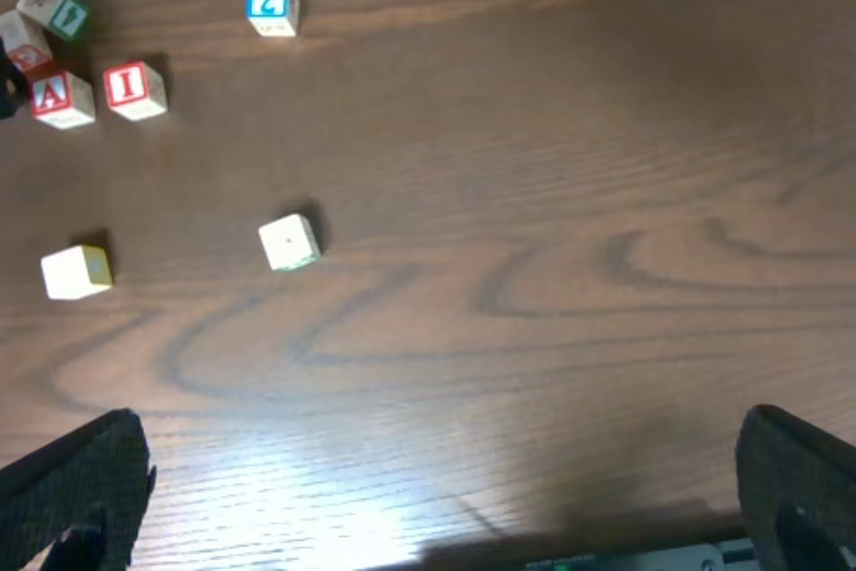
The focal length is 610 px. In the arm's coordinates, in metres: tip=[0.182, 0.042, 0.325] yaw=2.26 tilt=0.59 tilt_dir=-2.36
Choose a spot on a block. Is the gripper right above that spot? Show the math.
Block: pixel (75, 269)
Where the gripper would land: (463, 358)
Gap right in the picture ~ -0.270 m
Gap up in the picture ~ 0.059 m
Picture right, in the arm's axes = (cos(yaw), sin(yaw)) = (cos(2.26), sin(2.26)) = (-0.636, 0.772)
Picture up, in the arm's axes = (-sin(yaw), cos(yaw)) = (-0.772, -0.636)
Move = gap right * picture right + gap up * picture up = -0.270 * (-0.636, 0.772) + 0.059 * (-0.772, -0.636) = (0.126, -0.246) m
New position = tip + move = (0.182, 0.042) + (0.126, -0.246) = (0.308, -0.204) m
Length of the move = sqrt(0.126**2 + (-0.246)**2) = 0.276 m
Lined up (within 0.02 m)? 0.276 >= 0.02, so no
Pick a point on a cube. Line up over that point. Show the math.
Cube: pixel (133, 83)
Where the gripper would land: (463, 358)
Gap right in the picture ~ -0.238 m
Gap up in the picture ~ 0.194 m
Picture right, in the arm's axes = (cos(yaw), sin(yaw)) = (cos(2.26), sin(2.26)) = (-0.636, 0.772)
Picture up, in the arm's axes = (-sin(yaw), cos(yaw)) = (-0.772, -0.636)
Move = gap right * picture right + gap up * picture up = -0.238 * (-0.636, 0.772) + 0.194 * (-0.772, -0.636) = (0.002, -0.307) m
New position = tip + move = (0.182, 0.042) + (0.002, -0.307) = (0.184, -0.265) m
Length of the move = sqrt(0.002**2 + (-0.307)**2) = 0.307 m
Lined up before the move (within 0.02 m)? 0.307 >= 0.02, so no
